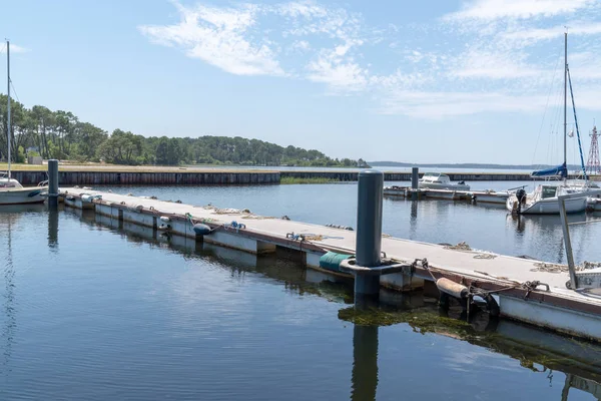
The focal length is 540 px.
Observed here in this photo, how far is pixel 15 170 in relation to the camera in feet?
209

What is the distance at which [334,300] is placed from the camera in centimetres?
1556

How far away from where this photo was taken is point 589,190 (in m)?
47.0

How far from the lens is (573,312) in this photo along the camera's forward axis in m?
11.5

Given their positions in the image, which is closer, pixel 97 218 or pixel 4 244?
pixel 4 244

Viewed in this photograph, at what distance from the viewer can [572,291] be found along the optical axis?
475 inches

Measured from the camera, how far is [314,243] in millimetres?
18750

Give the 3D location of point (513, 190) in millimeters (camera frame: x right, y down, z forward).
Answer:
(23427, -1047, 59344)

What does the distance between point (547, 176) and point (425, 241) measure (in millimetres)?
33401

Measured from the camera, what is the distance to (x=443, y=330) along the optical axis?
12.9m

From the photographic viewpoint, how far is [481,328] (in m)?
12.9

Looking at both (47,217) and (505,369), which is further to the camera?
(47,217)

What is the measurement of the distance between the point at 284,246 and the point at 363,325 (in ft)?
23.7

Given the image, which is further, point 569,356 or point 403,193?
point 403,193

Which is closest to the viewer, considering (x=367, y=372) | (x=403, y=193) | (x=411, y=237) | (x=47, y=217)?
(x=367, y=372)

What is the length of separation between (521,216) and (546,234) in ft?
34.3

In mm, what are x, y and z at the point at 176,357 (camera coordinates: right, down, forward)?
(-2495, 3162, 10875)

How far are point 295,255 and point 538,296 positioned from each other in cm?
1103

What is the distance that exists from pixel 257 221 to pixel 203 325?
1265 centimetres

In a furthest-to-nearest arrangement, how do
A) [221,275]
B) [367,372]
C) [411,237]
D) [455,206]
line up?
[455,206], [411,237], [221,275], [367,372]

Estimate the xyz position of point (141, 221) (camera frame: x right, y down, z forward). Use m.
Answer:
(-9.09, 1.18, 30.88)

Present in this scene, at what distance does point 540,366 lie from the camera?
1083 centimetres

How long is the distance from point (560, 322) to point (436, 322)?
111 inches
